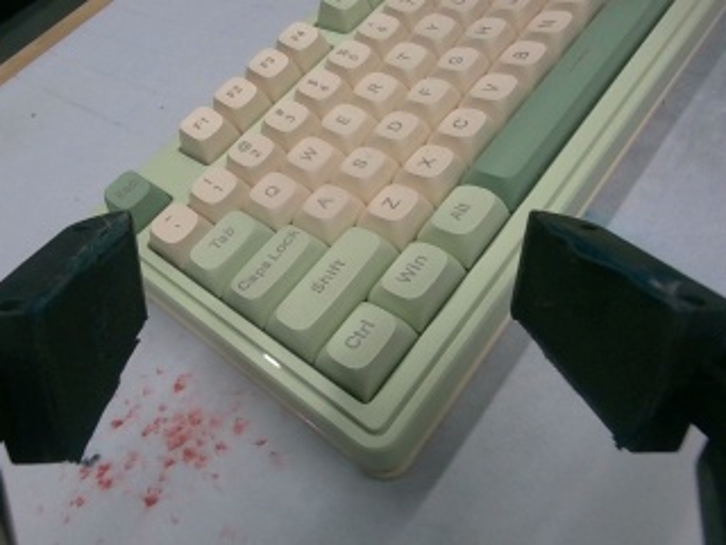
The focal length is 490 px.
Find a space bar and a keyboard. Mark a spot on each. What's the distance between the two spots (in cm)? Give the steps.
Space bar: pixel (509, 166), depth ~ 14.3 cm
Keyboard: pixel (425, 119), depth ~ 16.6 cm
Difference across the image ~ 2.8 cm
Depth difference = 16.6 - 14.3 = 2.3 cm
Straight-line distance = sqrt(difference across the image**2 + depth difference**2) = sqrt(2.8**2 + 2.3**2) = 3.6 cm
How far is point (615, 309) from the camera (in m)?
0.077
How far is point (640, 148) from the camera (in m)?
0.167
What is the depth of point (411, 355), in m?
0.126
